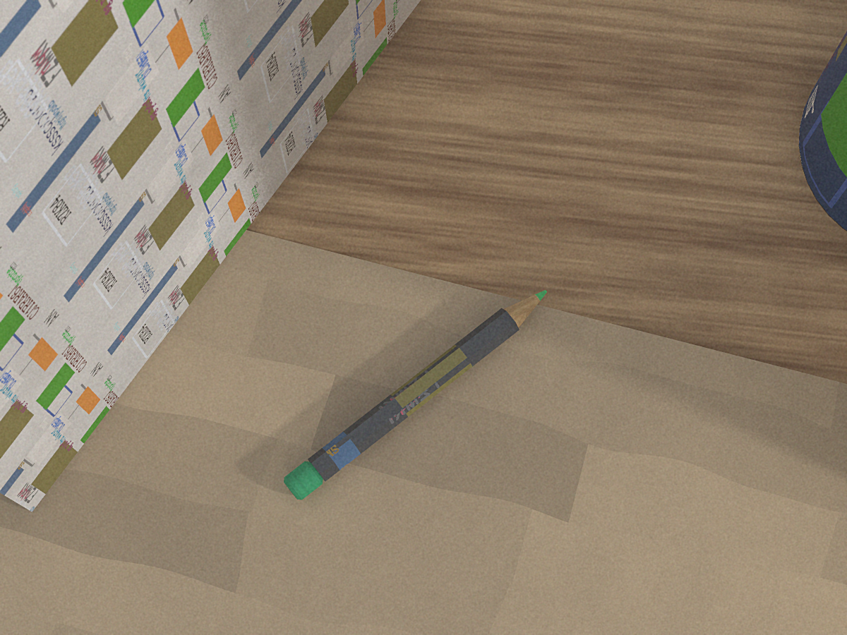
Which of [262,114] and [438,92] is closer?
[262,114]

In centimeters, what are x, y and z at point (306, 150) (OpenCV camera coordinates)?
(-3.5, -5.0, 61.8)

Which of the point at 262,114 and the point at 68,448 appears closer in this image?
the point at 262,114

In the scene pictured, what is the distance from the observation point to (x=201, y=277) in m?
0.60

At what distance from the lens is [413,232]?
61.3cm

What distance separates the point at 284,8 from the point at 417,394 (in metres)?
0.14

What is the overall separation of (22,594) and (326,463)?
3.70 inches

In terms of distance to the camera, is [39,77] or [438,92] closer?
[39,77]

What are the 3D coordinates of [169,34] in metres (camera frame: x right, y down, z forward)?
(-0.054, -0.060, 0.438)

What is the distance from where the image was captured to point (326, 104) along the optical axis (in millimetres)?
601

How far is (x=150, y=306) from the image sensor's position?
22.31 inches

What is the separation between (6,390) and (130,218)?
0.05 m

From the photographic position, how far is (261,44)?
504 mm

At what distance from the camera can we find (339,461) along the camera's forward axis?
589 millimetres

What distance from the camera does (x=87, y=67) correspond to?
0.41 meters

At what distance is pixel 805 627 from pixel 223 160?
21.1 centimetres

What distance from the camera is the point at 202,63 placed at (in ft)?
1.55
